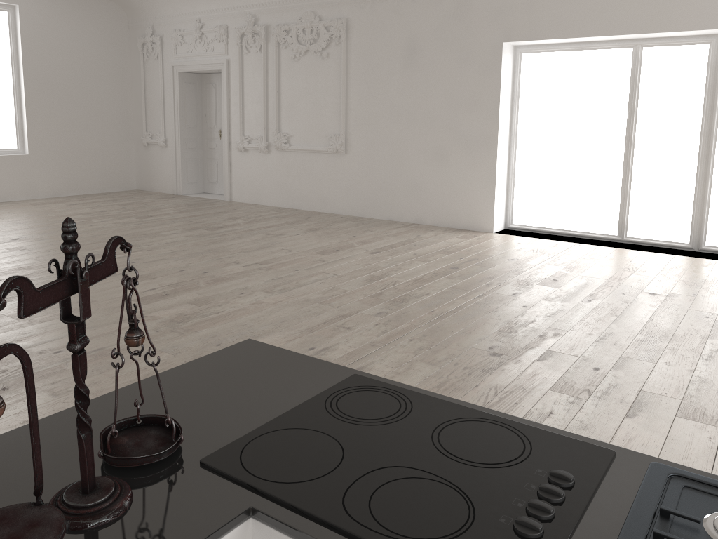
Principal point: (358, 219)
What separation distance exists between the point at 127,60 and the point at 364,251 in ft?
26.8

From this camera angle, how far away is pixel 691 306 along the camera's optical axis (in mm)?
5314

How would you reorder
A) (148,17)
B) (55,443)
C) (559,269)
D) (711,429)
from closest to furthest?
(55,443) < (711,429) < (559,269) < (148,17)

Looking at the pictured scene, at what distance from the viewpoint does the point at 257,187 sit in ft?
36.8

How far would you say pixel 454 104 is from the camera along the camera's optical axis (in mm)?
8819

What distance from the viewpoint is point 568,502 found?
3.43 feet

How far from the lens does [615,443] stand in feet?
9.84

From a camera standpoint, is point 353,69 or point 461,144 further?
point 353,69

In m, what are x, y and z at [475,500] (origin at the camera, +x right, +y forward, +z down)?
(0.20, 1.04, 0.47)

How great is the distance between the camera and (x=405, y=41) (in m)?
9.14

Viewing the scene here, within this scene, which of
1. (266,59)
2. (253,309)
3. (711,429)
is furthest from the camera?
(266,59)

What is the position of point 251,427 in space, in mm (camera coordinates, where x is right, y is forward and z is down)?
(-225, 1297, 433)

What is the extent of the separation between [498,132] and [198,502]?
7961mm

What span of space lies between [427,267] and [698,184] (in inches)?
144

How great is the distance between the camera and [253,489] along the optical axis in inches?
42.4

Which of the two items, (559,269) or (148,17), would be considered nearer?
(559,269)

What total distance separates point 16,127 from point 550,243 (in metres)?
9.50

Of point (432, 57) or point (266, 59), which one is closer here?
point (432, 57)

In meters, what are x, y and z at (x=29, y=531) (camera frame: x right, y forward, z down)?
(-0.45, 0.84, 0.42)

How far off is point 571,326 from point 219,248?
427cm

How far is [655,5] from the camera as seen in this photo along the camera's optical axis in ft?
23.7

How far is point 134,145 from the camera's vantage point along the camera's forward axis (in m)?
13.1

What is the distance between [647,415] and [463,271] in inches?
125
